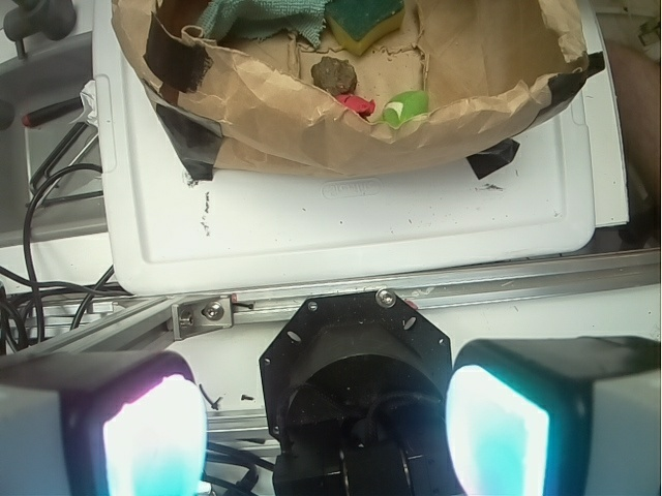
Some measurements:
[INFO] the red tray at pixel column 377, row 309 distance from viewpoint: Red tray not found
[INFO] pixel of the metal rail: column 279, row 308
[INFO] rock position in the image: column 333, row 75
